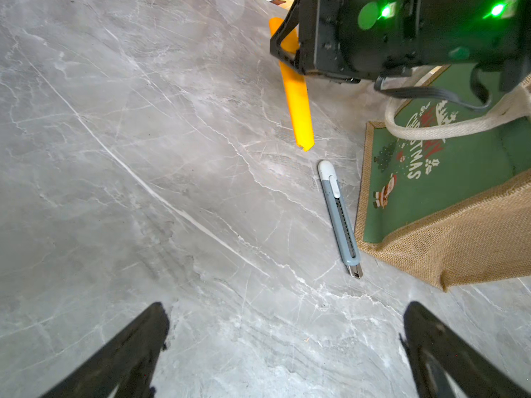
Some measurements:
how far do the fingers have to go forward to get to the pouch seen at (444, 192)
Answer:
0.163 meters.
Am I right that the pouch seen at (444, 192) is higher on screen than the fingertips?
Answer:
Yep.
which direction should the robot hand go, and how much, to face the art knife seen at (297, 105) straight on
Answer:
Right: 0.014 meters; up: 0.042 meters.
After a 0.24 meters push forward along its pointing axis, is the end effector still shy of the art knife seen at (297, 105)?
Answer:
Nope.
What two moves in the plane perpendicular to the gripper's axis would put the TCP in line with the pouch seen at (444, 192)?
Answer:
Right: 0.173 meters; down: 0.039 meters.
